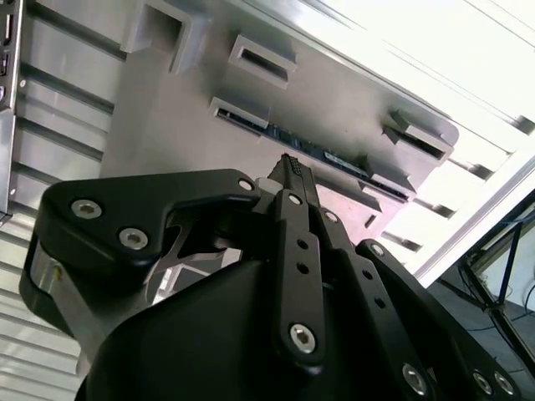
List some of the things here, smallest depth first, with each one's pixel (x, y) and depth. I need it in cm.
- black metal stand: [305, 312], 7.2 cm
- black metal stand: [491, 306], 102.1 cm

